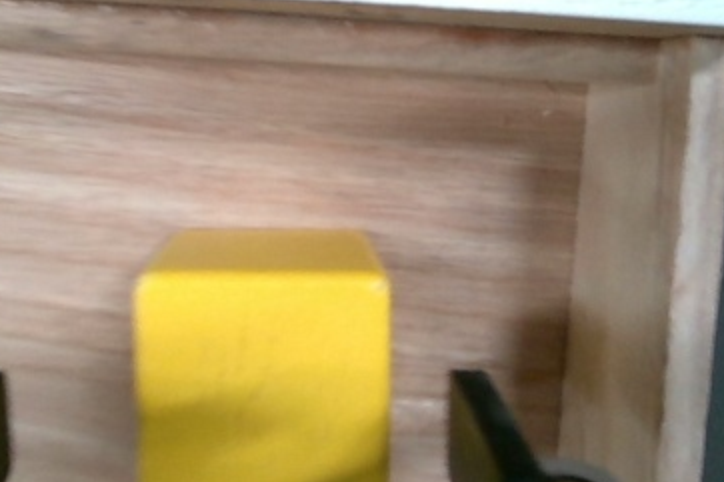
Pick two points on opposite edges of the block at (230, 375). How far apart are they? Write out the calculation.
Physical span ≈ 4.8 cm
Opposite edges: (135, 375), (391, 375)
Span in the image = 391 - 135 = 256 px
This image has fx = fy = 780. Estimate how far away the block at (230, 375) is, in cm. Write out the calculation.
Depth = focal length × physical span / span in the image = 780 × 4.8 / 256 = 14.6 cm
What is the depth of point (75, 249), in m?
0.20
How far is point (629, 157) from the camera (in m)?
0.17
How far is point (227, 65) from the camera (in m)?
0.19
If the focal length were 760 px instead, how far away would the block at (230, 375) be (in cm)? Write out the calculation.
Depth = focal length × physical span / span in the image = 760 × 4.8 / 256 = 14.2 cm
